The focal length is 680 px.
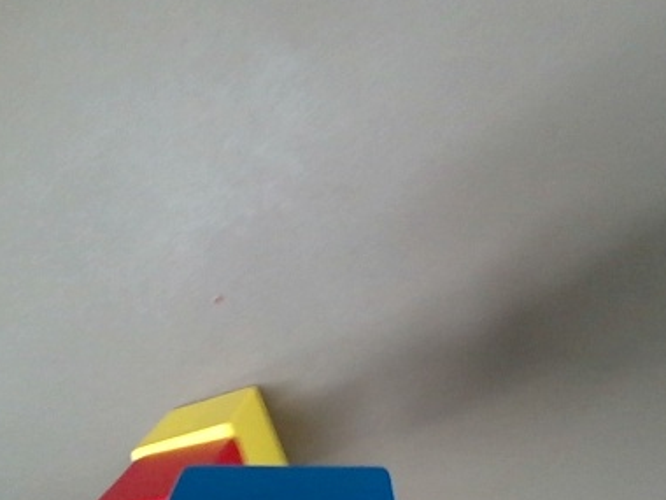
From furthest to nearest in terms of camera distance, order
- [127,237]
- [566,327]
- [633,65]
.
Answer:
[127,237]
[566,327]
[633,65]

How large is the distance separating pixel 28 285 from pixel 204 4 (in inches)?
6.44

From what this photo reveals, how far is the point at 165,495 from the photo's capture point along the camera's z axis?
0.25 meters

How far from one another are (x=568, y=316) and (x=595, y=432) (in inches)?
2.33

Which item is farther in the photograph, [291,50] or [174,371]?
[174,371]

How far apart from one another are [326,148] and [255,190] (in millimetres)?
39

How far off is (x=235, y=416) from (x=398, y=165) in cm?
13.6

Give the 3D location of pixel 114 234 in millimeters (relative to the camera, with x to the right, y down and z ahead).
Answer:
(-107, -7, 334)

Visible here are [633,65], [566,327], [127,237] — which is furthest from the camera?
[127,237]

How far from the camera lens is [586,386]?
31.6 cm

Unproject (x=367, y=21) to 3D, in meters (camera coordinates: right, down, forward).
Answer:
(0.015, -0.099, 0.304)

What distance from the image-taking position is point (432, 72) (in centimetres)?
30.4

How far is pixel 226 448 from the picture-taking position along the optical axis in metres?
0.29

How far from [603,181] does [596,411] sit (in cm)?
10.8

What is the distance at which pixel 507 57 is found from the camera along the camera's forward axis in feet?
0.98

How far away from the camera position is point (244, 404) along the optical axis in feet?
1.04

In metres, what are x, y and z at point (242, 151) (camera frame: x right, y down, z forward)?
(-0.042, -0.045, 0.320)

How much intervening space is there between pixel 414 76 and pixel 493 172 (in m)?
0.06

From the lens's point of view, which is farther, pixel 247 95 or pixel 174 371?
pixel 174 371

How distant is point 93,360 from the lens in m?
0.35

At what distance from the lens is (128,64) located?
32.0cm

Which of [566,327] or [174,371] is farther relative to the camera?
[174,371]

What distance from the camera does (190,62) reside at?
31.6 centimetres
